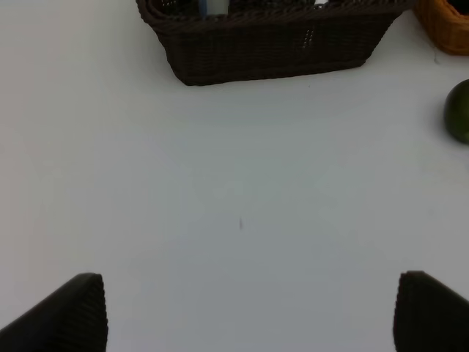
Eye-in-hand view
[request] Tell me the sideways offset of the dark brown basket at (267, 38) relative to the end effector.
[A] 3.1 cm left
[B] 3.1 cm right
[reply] [B] 3.1 cm right
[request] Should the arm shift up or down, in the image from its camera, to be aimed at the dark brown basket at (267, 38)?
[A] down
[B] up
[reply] [B] up
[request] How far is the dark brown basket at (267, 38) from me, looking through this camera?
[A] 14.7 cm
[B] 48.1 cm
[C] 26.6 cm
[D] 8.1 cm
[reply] [B] 48.1 cm
